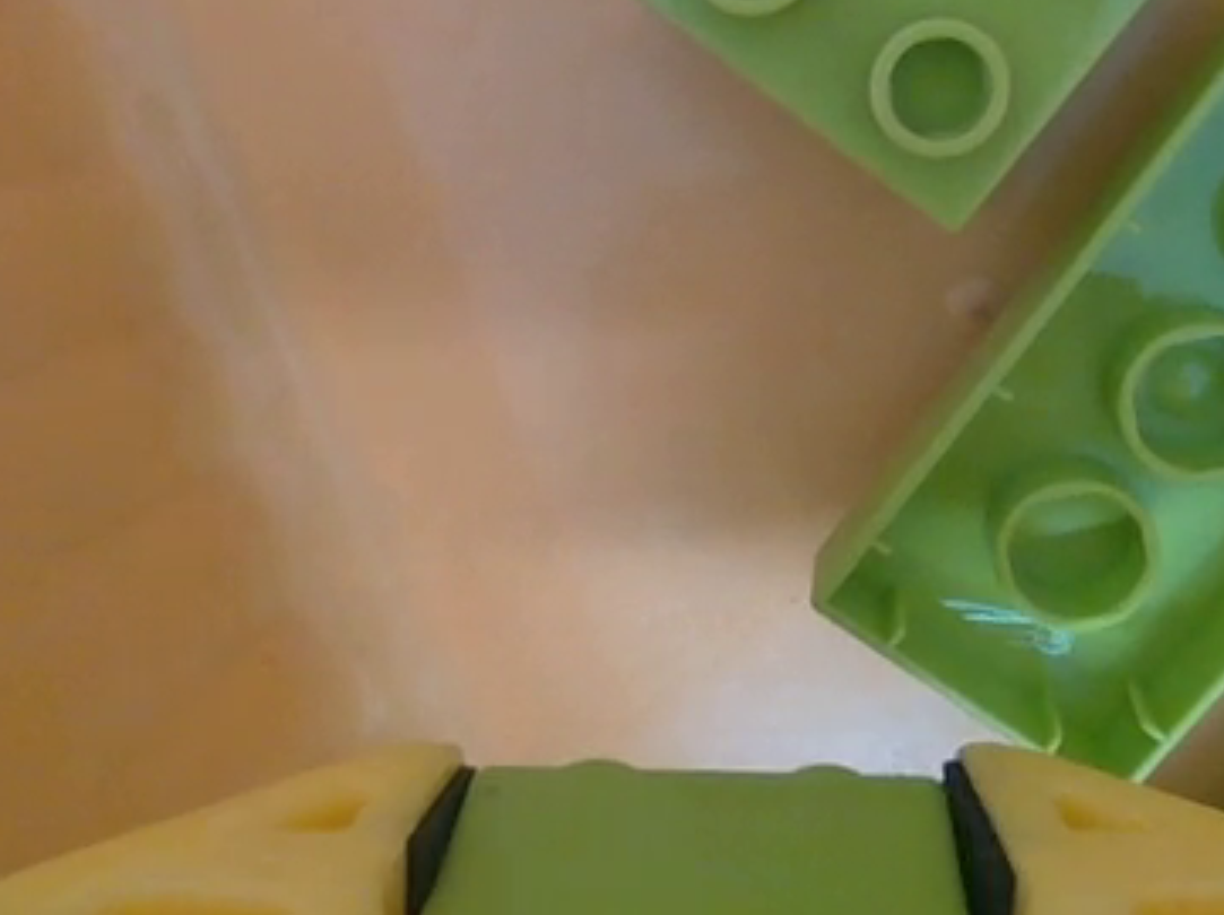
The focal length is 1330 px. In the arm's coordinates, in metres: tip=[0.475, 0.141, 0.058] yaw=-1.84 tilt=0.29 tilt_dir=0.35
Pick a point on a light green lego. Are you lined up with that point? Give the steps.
Light green lego: at (689, 903)
Going straight down, the gripper lands at: (714, 805)
Gap right in the picture ≈ 0.001 m
Gap up in the picture ≈ 0.004 m
Picture right, in the arm's axes = (cos(yaw), sin(yaw)) = (cos(-1.84), sin(-1.84)) = (-0.266, -0.964)
Picture up, in the arm's axes = (-sin(yaw), cos(yaw)) = (0.964, -0.266)
Move = gap right * picture right + gap up * picture up = 0.001 * (-0.266, -0.964) + 0.004 * (0.964, -0.266) = (0.004, -0.002) m
Goal = tip + move = (0.475, 0.141) + (0.004, -0.002) = (0.479, 0.139) m
Length of the move = sqrt(0.004^2 + (-0.002)^2) = 0.004 m
Lined up (within 0.02 m)? 0.004 < 0.02, so yes
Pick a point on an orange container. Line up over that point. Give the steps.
Orange container: at (123, 184)
Going straight down, the gripper lands at: (714, 805)
Gap right in the picture ≈ -0.058 m
Gap up in the picture ≈ 0.040 m
Picture right, in the arm's axes = (cos(yaw), sin(yaw)) = (cos(-1.84), sin(-1.84)) = (-0.266, -0.964)
Picture up, in the arm's axes = (-sin(yaw), cos(yaw)) = (0.964, -0.266)
Move = gap right * picture right + gap up * picture up = -0.058 * (-0.266, -0.964) + 0.040 * (0.964, -0.266) = (0.054, 0.045) m
Goal = tip + move = (0.475, 0.141) + (0.054, 0.045) = (0.529, 0.186) m
Length of the move = sqrt(0.054^2 + 0.045^2) = 0.070 m
Lined up before the move (within 0.02 m)? 0.070 >= 0.02, so no
